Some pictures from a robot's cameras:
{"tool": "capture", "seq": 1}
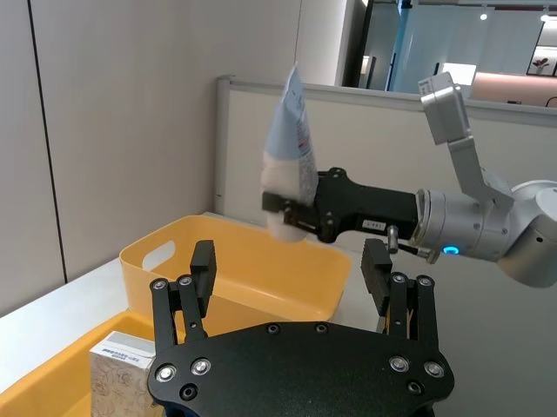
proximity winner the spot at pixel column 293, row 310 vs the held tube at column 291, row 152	The held tube at column 291, row 152
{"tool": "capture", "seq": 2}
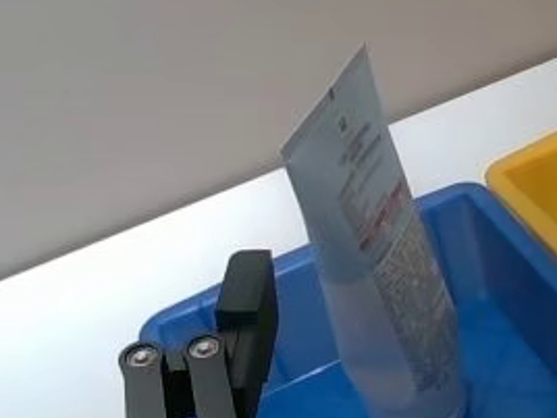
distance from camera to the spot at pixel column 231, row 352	0.161 m
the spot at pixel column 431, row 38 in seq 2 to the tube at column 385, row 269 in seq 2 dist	0.318 m
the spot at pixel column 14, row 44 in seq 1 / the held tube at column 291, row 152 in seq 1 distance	0.367 m
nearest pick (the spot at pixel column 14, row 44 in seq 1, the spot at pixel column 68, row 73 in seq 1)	The spot at pixel column 14, row 44 in seq 1
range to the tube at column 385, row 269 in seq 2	0.271 m
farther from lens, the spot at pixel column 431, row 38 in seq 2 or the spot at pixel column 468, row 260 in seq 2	The spot at pixel column 431, row 38 in seq 2
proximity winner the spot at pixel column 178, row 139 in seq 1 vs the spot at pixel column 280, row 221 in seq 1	The spot at pixel column 280, row 221 in seq 1
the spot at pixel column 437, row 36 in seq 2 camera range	0.551 m
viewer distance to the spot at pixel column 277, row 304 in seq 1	0.577 m
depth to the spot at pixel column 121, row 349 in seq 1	0.308 m
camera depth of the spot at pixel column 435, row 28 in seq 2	0.547 m
